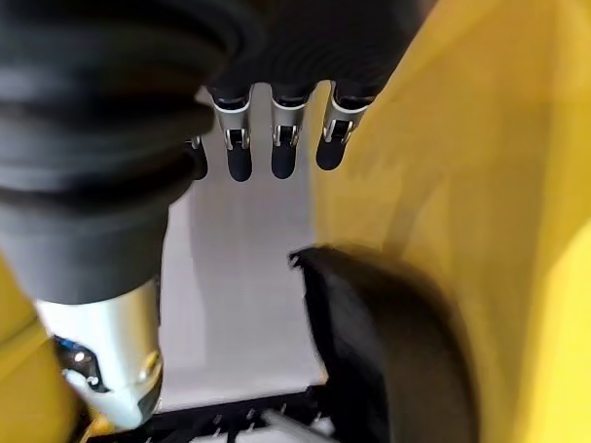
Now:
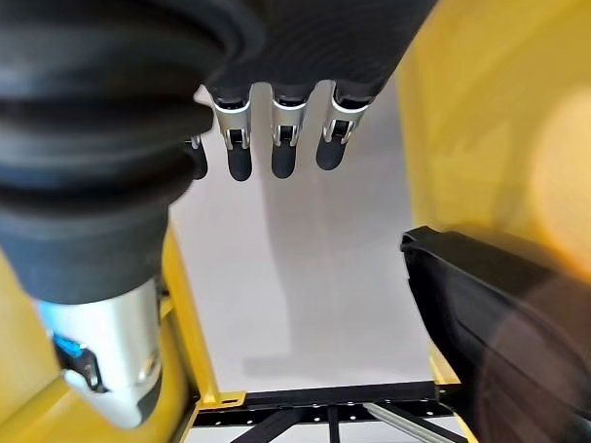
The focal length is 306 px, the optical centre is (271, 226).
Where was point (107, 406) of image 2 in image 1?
on the gripper
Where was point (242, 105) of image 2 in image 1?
on the gripper
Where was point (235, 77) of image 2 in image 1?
on the gripper
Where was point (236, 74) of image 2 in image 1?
on the gripper
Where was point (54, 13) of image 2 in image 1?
on the gripper
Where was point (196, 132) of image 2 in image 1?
on the gripper
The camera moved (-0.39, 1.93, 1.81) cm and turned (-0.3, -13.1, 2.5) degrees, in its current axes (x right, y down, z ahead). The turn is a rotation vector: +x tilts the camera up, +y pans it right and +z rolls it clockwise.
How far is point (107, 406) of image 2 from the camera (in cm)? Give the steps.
In image 1: it moves with the camera, so can't triangulate
Depth ≈ 8.2 cm
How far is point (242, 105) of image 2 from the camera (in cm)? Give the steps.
In image 1: it moves with the camera, so can't triangulate
Depth ≈ 14.0 cm
